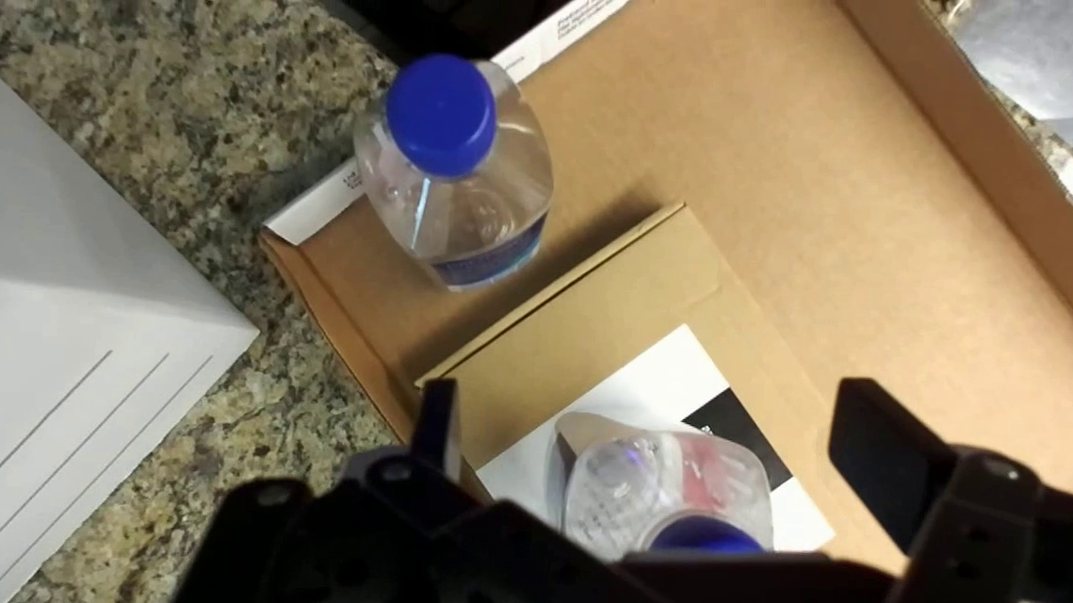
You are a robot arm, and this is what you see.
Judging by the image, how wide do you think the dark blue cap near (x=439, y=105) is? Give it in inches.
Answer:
1.2 inches
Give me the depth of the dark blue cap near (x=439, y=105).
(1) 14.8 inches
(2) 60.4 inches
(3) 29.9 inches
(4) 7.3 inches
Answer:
(4)
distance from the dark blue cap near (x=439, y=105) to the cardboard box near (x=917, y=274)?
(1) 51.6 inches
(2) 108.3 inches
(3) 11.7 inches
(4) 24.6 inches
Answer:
(3)
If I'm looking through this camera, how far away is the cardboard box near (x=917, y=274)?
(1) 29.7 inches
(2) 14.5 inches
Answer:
(2)
